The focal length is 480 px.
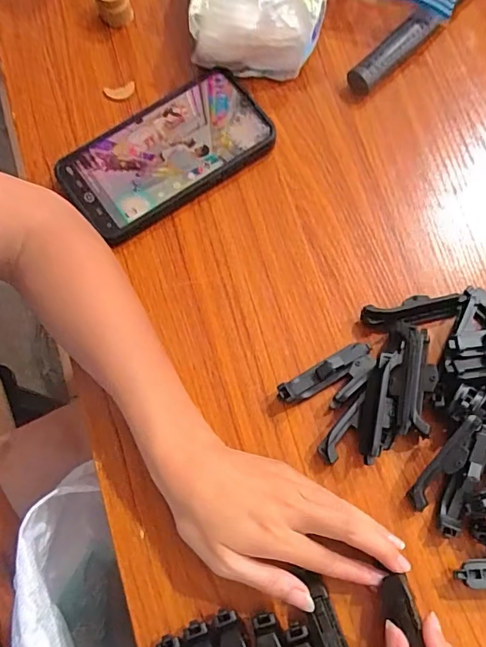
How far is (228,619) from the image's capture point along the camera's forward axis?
0.26m

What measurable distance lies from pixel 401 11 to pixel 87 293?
0.36 metres

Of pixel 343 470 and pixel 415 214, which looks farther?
pixel 415 214

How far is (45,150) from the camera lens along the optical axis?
1.472 ft

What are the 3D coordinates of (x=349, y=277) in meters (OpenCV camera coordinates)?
(0.083, -0.030, 0.374)

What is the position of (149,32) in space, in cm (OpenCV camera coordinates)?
(-7.5, -23.7, 49.6)

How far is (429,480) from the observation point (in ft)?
0.95

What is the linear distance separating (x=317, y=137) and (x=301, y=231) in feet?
0.29

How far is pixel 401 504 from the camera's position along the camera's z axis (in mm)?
297

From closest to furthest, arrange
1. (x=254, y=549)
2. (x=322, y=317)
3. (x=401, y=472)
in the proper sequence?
(x=254, y=549), (x=401, y=472), (x=322, y=317)

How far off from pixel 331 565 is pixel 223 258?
242 mm

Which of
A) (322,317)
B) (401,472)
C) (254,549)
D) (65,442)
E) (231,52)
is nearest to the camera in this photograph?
(254,549)

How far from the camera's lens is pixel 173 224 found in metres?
0.41

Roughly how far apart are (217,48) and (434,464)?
0.36 meters

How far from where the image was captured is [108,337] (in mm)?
322

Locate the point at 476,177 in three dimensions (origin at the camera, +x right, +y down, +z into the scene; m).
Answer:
(0.189, -0.110, 0.403)

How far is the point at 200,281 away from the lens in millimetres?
386

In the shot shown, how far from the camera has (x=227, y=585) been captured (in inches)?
11.29

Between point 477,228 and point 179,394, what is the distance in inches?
10.24

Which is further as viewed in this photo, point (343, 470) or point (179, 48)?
point (179, 48)

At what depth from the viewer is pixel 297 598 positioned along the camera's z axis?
9.90 inches

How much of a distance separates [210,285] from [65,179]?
142 mm
